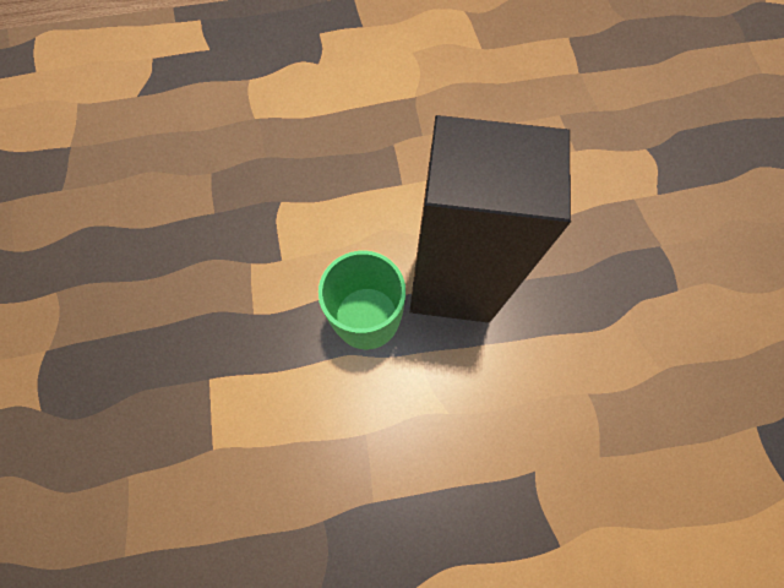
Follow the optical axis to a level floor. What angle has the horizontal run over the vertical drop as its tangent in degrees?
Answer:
20
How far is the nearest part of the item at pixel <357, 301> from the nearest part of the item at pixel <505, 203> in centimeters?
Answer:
0.4
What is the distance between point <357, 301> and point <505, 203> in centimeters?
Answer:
14.4
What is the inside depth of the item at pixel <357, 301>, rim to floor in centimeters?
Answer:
4.9
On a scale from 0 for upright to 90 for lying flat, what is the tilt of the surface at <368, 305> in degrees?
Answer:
90
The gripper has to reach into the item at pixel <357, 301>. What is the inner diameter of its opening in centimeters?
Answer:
4.2
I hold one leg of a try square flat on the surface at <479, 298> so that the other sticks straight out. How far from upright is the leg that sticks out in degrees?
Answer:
90
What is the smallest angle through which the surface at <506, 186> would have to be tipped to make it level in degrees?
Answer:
0
